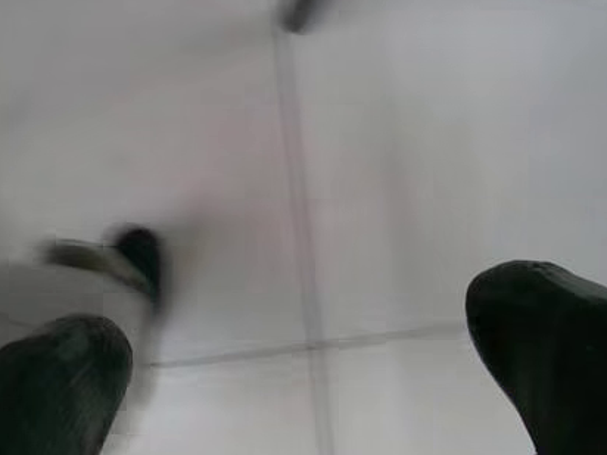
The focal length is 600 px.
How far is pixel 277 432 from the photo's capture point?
61.9cm

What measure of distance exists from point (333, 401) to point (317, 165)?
0.249 metres

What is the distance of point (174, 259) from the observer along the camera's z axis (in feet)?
1.991

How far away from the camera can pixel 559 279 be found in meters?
0.087

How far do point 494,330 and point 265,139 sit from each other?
533 mm

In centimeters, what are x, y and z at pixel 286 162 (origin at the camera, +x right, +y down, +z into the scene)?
(-1.9, -6.6, 61.8)

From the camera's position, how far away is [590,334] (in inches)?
3.02

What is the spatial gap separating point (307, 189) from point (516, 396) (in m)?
0.534

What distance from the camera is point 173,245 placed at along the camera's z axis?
1.988 ft

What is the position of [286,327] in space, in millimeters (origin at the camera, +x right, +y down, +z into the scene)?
(-19, 105, 621)

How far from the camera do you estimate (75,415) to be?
0.078m

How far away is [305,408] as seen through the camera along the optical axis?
623mm

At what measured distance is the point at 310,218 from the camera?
24.50 inches

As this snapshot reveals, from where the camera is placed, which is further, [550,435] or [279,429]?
[279,429]

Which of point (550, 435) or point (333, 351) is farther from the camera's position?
point (333, 351)

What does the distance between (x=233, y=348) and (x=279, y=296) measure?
0.072 metres

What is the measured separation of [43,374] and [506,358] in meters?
0.068

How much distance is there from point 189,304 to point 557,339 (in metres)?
0.551

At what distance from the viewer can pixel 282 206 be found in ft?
2.029

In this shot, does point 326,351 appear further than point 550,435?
Yes

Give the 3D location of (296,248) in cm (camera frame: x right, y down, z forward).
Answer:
(-0.8, 2.2, 62.1)
